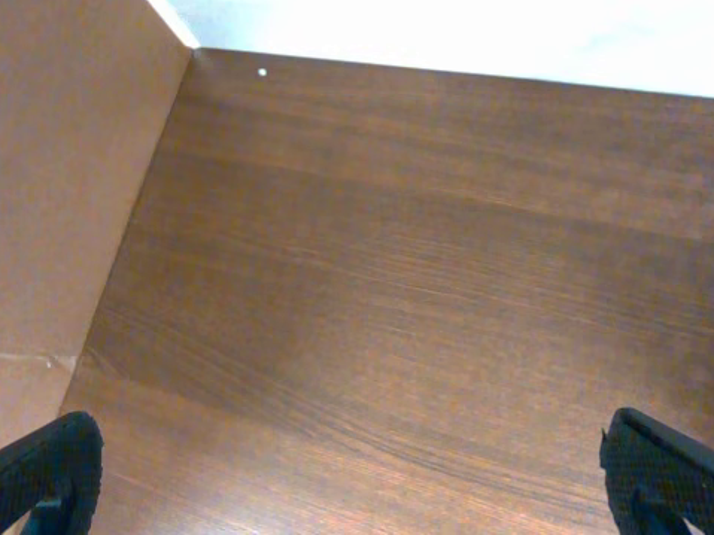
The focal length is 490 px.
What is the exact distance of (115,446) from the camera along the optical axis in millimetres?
85

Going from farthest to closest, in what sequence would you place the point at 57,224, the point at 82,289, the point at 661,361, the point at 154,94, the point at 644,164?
the point at 154,94
the point at 82,289
the point at 57,224
the point at 644,164
the point at 661,361

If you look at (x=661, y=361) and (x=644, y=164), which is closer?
(x=661, y=361)

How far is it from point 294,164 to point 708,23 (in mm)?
416

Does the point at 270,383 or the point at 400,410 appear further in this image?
the point at 270,383

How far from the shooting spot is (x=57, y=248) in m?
0.516

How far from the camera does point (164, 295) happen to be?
0.564m

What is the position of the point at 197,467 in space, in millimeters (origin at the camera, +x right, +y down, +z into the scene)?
(-165, 207, 504)

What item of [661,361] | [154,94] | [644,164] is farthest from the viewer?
[154,94]

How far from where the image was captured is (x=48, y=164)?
0.488m

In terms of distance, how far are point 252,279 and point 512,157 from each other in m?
0.311

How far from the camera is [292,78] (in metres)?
0.600

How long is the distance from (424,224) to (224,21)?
0.346 meters

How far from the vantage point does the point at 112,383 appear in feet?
1.808

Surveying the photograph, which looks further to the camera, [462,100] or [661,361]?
[462,100]

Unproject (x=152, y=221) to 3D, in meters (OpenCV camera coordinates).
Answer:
(-0.247, -0.056, 0.594)

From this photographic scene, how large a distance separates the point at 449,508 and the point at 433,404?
9.3cm

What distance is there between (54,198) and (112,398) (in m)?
0.224

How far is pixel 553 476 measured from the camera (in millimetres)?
425

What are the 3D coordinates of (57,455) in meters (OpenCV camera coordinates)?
(-0.045, 0.028, 0.073)

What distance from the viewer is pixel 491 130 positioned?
1.712 ft

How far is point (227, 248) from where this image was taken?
561 mm

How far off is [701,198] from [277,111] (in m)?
0.468
